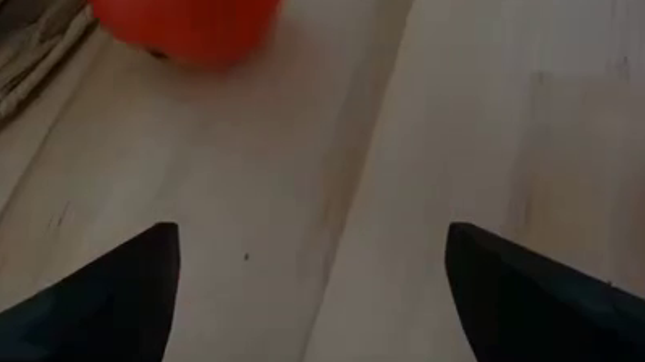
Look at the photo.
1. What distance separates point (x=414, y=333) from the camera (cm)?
15.6 cm
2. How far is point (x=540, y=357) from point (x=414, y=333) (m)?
0.078 m
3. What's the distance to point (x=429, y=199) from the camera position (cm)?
17.4 cm
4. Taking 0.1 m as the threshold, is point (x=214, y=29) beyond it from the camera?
Yes
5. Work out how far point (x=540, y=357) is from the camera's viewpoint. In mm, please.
80 mm
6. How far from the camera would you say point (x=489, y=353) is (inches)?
3.7 in
